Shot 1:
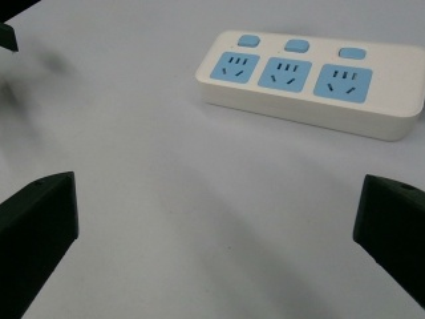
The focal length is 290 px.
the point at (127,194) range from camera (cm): 23.4
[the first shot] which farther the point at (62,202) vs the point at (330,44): point at (330,44)
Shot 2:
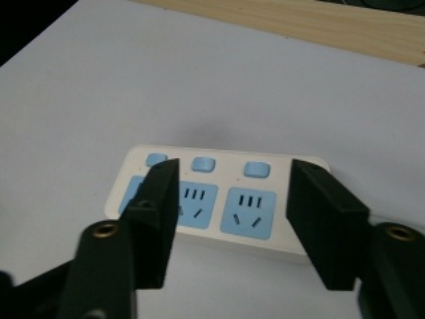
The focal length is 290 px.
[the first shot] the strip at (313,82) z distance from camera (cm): 22.4
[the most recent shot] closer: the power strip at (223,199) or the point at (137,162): power strip at (223,199)
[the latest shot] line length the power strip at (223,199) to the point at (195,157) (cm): 4.4
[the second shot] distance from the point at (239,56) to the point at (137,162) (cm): 17.0
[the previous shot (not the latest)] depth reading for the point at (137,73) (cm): 31.2
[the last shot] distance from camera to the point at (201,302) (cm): 20.2
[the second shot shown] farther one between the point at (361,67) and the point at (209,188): point at (361,67)
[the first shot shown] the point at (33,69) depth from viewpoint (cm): 35.8
